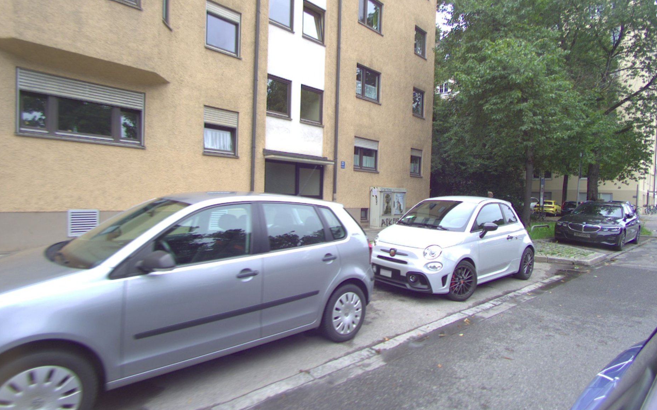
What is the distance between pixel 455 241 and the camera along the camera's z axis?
5.10m

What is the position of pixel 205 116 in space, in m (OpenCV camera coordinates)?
(-3.32, -2.32, 9.49)

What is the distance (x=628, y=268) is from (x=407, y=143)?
31.9 ft

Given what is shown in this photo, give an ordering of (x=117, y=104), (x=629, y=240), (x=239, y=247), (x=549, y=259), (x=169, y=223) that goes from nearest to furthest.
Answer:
(x=169, y=223), (x=239, y=247), (x=117, y=104), (x=549, y=259), (x=629, y=240)

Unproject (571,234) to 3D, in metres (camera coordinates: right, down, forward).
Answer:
(7.91, 0.93, 11.48)

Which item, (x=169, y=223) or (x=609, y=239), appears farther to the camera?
(x=609, y=239)

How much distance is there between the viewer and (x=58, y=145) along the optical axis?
285 inches

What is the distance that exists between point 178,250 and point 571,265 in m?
8.45

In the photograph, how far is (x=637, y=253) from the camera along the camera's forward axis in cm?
1007

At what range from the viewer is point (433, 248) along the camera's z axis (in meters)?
5.09

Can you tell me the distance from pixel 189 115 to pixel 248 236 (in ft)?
19.8

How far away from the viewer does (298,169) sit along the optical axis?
1183 cm

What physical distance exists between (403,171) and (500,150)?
6.26m

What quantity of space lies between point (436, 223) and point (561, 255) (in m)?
5.20

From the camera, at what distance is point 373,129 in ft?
47.0

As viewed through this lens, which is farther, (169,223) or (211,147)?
(211,147)

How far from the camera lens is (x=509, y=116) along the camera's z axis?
34.6 feet

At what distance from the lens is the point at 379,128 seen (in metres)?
14.6

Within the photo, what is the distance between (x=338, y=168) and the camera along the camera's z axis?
13.0 m

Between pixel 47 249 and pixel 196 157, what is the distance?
6.81 metres

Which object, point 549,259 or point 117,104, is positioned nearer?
point 117,104

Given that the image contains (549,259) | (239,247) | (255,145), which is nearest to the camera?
(239,247)

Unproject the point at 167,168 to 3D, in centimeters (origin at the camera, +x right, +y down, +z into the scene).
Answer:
(-404, -88, 880)
